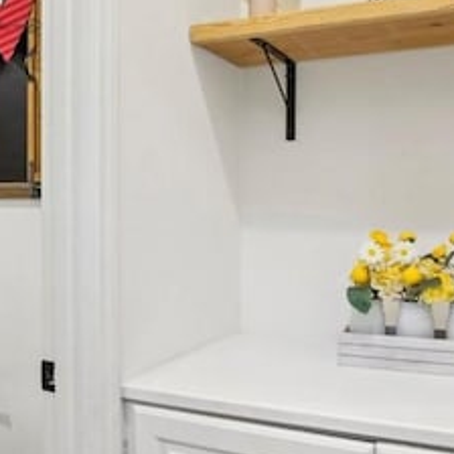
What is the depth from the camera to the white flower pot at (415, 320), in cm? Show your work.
Opposite edges: (396, 323), (434, 323)
Actual span parallel to the image plane ≈ 7.7 cm
Apparent span = 434 − 396 = 38 px
Focal length ≈ 640 px
Distance from the camera = focal length × actual span / apparent span = 640 × 7.7 / 38 = 129.7 cm
